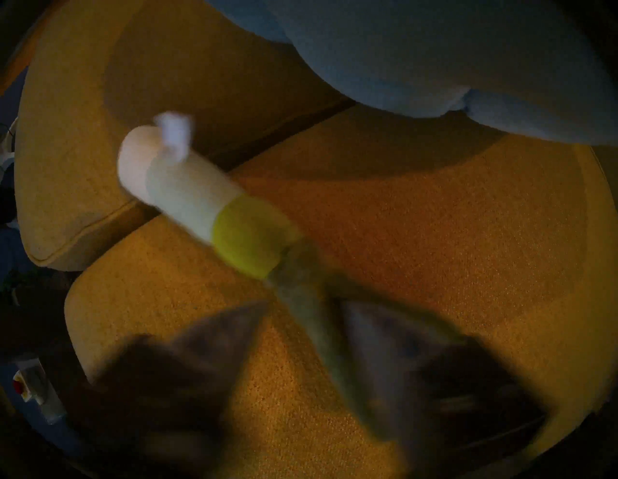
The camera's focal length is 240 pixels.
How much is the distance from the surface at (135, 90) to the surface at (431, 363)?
Around 26.8 cm.

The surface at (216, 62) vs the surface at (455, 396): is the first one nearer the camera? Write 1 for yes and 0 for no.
0

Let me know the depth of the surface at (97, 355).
Around 14.9 cm.

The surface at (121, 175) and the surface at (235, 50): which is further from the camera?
The surface at (235, 50).

